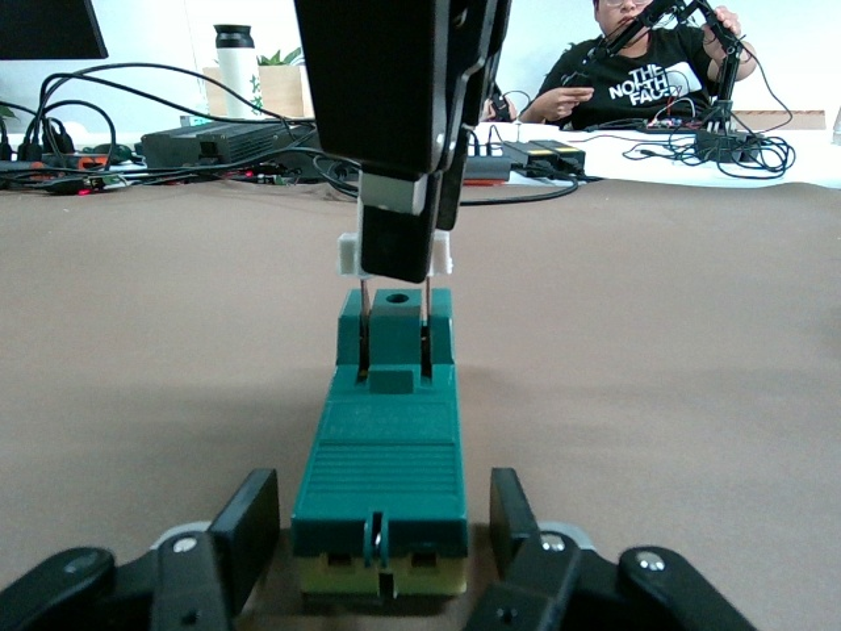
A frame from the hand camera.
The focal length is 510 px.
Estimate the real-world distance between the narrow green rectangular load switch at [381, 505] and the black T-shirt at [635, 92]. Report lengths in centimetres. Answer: 152.5 centimetres
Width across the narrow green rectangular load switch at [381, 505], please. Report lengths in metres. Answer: 0.042 metres
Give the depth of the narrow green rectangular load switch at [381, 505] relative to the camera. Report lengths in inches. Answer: 5.0 inches
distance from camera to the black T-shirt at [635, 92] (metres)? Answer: 1.370 metres
